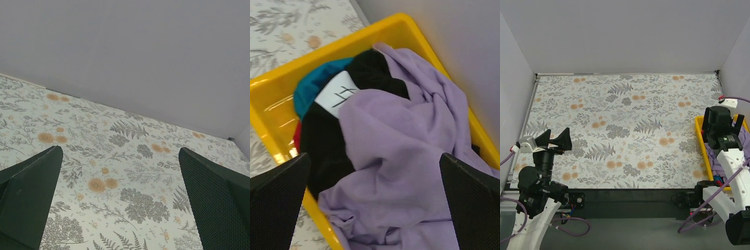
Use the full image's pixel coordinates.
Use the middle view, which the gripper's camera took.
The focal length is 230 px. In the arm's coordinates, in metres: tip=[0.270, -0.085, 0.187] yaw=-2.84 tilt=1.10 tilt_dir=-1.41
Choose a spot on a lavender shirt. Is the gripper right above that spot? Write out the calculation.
Lavender shirt: pixel (405, 161)
Going straight down, the gripper lands at: (354, 164)
Gap right in the image ≈ 0.042 m
Gap up in the image ≈ 0.001 m
Image right, in the arm's axes = (cos(yaw), sin(yaw)) = (cos(-2.84), sin(-2.84)) = (-0.955, -0.297)
Image up, in the arm's axes = (-sin(yaw), cos(yaw)) = (0.297, -0.955)
Move = gap right × image right + gap up × image up = 0.042 × (-0.955, -0.297) + 0.001 × (0.297, -0.955) = (-0.040, -0.013) m
New position = tip + move = (0.270, -0.085) + (-0.040, -0.013) = (0.230, -0.098) m
Distance to move = √((-0.040)² + (-0.013)²) = 0.042 m
Lined up (within 0.02 m)? 0.042 ≥ 0.02, so no
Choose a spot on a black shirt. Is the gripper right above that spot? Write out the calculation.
Black shirt: pixel (321, 144)
Going straight down, the gripper lands at: (354, 164)
Gap right in the image ≈ -0.032 m
Gap up in the image ≈ 0.022 m
Image right, in the arm's axes = (cos(yaw), sin(yaw)) = (cos(-2.84), sin(-2.84)) = (-0.955, -0.297)
Image up, in the arm's axes = (-sin(yaw), cos(yaw)) = (0.297, -0.955)
Move = gap right × image right + gap up × image up = -0.032 × (-0.955, -0.297) + 0.022 × (0.297, -0.955) = (0.037, -0.012) m
New position = tip + move = (0.270, -0.085) + (0.037, -0.012) = (0.307, -0.097) m
Distance to move = √(0.037² + (-0.012)²) = 0.039 m
Lined up (within 0.02 m)? 0.039 ≥ 0.02, so no
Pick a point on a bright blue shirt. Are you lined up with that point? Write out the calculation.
Bright blue shirt: pixel (315, 83)
Going straight down, the gripper lands at: (354, 164)
Gap right in the image ≈ -0.042 m
Gap up in the image ≈ 0.095 m
Image right, in the arm's axes = (cos(yaw), sin(yaw)) = (cos(-2.84), sin(-2.84)) = (-0.955, -0.297)
Image up, in the arm's axes = (-sin(yaw), cos(yaw)) = (0.297, -0.955)
Move = gap right × image right + gap up × image up = -0.042 × (-0.955, -0.297) + 0.095 × (0.297, -0.955) = (0.068, -0.078) m
New position = tip + move = (0.270, -0.085) + (0.068, -0.078) = (0.338, -0.163) m
Distance to move = √(0.068² + (-0.078)²) = 0.103 m
Lined up (within 0.02 m)? 0.103 ≥ 0.02, so no
